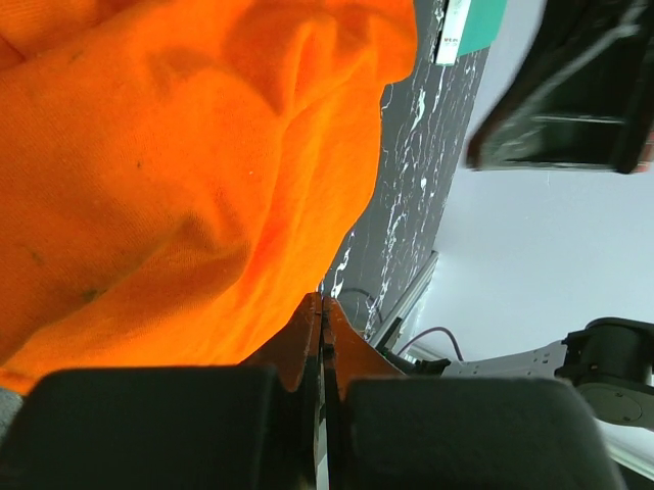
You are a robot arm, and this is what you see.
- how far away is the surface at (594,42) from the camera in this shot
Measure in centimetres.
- It's roughly 17 cm from the lens.
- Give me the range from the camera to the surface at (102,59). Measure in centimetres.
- 9 cm or so.
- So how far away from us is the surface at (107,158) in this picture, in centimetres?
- It's roughly 9 cm from the lens.
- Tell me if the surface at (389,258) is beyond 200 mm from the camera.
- Yes
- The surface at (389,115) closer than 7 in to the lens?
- No
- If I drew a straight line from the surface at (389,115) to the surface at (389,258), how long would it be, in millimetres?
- 224 mm
